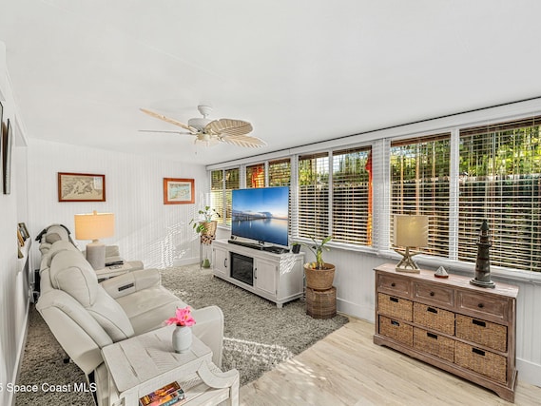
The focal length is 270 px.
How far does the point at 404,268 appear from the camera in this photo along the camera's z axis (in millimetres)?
2719

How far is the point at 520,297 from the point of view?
2328 millimetres

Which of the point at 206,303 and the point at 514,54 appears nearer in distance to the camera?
the point at 514,54

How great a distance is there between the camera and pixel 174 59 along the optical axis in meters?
1.63

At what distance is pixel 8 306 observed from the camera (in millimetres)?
1831

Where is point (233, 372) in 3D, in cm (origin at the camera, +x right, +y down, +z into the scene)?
(-21, 97, 157)

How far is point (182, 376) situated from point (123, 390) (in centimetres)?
28

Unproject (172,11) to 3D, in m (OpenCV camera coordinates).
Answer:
(-0.44, -0.86, 1.23)

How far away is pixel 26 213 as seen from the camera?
3.90 m

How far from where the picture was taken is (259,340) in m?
2.80

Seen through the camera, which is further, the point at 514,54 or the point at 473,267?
the point at 473,267

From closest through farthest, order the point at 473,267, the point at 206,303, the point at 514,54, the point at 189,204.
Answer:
the point at 514,54
the point at 473,267
the point at 206,303
the point at 189,204

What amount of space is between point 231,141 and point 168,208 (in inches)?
144

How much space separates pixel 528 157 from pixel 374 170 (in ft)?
4.44

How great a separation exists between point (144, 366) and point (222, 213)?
4.73 meters

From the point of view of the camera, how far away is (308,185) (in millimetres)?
4134

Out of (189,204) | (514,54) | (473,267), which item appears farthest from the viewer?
(189,204)

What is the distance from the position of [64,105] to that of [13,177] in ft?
2.55

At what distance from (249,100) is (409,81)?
1205 mm

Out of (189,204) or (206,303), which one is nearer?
(206,303)

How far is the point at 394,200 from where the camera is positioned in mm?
3131

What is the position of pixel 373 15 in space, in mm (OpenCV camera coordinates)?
(461, -839, 1227)

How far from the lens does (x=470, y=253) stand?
2601mm
